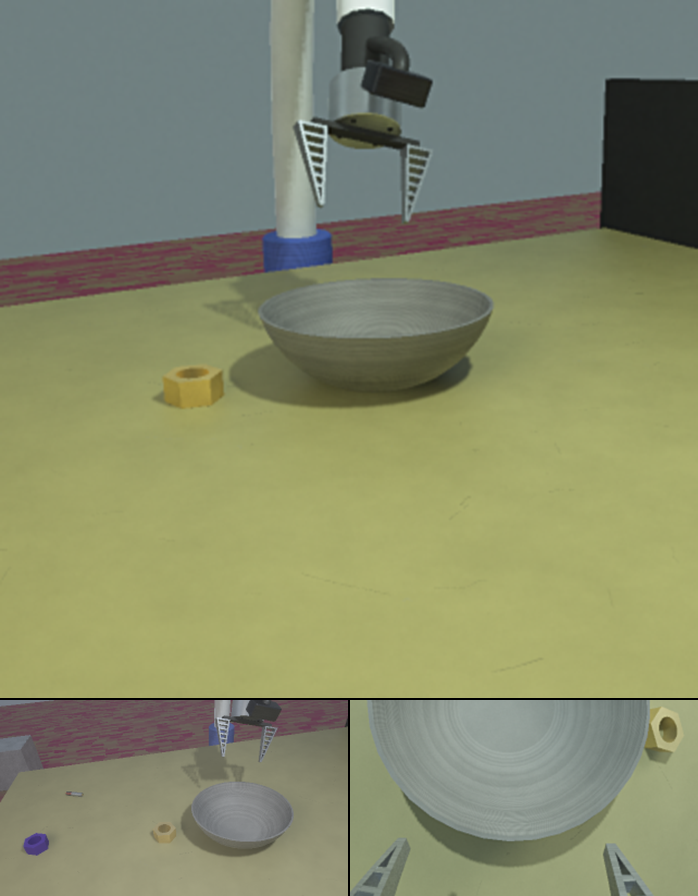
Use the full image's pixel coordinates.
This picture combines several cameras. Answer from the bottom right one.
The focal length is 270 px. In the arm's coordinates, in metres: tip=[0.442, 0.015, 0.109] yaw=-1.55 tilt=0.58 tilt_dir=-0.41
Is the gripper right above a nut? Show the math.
Nut: at (669, 730)
Where the gripper would land: (483, 809)
Offset right in the image ≈ 0.177 m
Offset up in the image ≈ 0.069 m
Image right, in the arm's axes = (cos(yaw), sin(yaw)) = (cos(-1.55), sin(-1.55)) = (0.021, -1.000)
Image up, in the arm's axes = (-sin(yaw), cos(yaw)) = (1.000, 0.021)
Move = offset right × image right + offset up × image up = 0.177 × (0.021, -1.000) + 0.069 × (1.000, 0.021) = (0.073, -0.176) m
Target = tip + move = (0.442, 0.015) + (0.073, -0.176) = (0.515, -0.161) m
Distance to move = √(0.073² + (-0.176)²) = 0.191 m
Lined up (within 0.02 m)? 0.191 ≥ 0.02, so no
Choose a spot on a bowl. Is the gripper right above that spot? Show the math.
Bowl: at (509, 708)
Where the gripper would land: (483, 809)
Offset right in the image ≈ 0.022 m
Offset up in the image ≈ 0.073 m
Image right, in the arm's axes = (cos(yaw), sin(yaw)) = (cos(-1.55), sin(-1.55)) = (0.021, -1.000)
Image up, in the arm's axes = (-sin(yaw), cos(yaw)) = (1.000, 0.021)
Move = offset right × image right + offset up × image up = 0.022 × (0.021, -1.000) + 0.073 × (1.000, 0.021) = (0.073, -0.020) m
Target = tip + move = (0.442, 0.015) + (0.073, -0.020) = (0.515, -0.005) m
Distance to move = √(0.073² + (-0.020)²) = 0.076 m
Lined up (within 0.02 m)? 0.076 ≥ 0.02, so no
